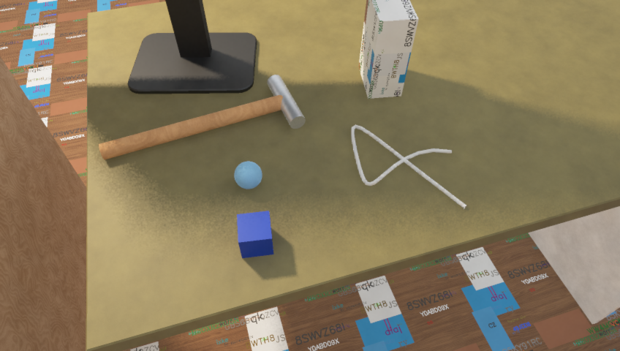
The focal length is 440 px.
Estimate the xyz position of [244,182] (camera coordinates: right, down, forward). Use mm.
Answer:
(-92, 10, 617)

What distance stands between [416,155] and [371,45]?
189mm

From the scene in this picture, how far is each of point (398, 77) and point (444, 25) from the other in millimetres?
254

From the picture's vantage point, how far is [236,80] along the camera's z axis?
2.547ft

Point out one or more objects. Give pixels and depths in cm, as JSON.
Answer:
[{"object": "box", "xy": [387, 46], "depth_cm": 68.3}, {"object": "ball", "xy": [248, 175], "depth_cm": 61.4}, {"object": "hammer", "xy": [210, 121], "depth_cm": 69.7}, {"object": "block", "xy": [254, 234], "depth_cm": 54.9}]

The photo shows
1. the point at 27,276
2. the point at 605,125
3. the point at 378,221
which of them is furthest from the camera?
the point at 27,276

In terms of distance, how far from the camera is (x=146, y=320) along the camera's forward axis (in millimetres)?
523

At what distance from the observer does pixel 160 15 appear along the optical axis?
917mm

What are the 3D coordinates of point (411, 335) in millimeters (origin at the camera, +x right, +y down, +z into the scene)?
(324, 511, 1411)

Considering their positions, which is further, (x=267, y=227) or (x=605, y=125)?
(x=605, y=125)

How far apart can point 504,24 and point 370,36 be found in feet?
1.225

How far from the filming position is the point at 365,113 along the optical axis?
74.2 cm

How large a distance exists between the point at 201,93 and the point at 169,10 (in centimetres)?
14.4

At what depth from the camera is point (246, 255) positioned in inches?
22.46

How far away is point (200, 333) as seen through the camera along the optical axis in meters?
1.409

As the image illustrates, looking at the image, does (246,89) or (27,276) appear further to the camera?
(27,276)

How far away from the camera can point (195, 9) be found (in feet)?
2.428

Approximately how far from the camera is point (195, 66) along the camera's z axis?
799 millimetres
